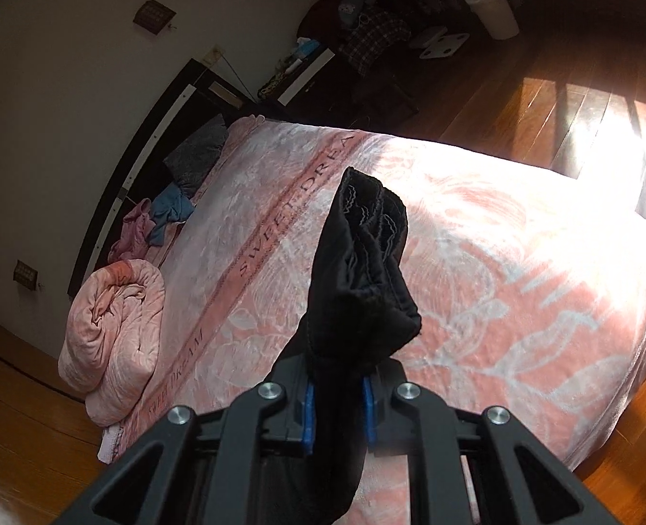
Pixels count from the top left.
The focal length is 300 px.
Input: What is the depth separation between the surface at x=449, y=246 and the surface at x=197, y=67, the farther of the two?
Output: 1.16 meters
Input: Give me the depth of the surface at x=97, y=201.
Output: 1.56 meters
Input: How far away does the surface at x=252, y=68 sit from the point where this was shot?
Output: 1.58 meters
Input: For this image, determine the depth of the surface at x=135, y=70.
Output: 1.30 meters
